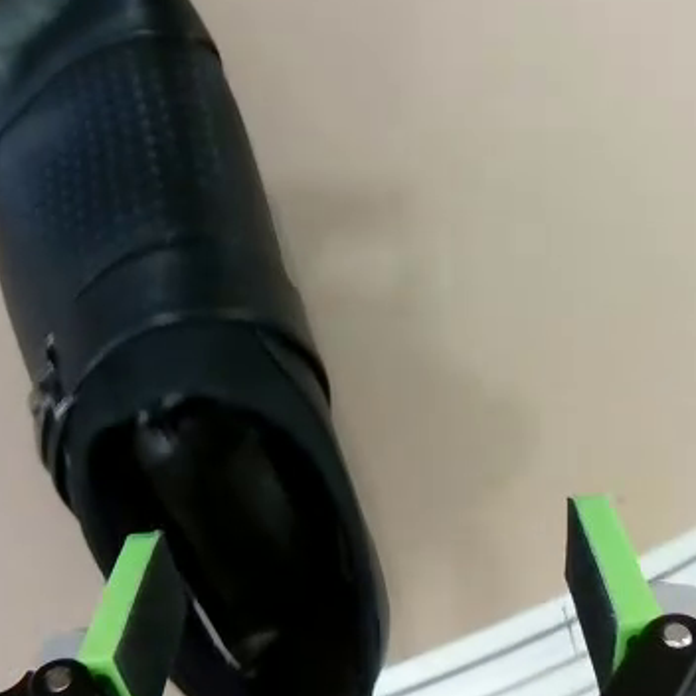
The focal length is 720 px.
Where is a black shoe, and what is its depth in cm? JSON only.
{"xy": [155, 309], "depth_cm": 15.9}
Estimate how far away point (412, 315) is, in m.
0.256
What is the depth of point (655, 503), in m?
0.278
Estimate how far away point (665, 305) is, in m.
0.270
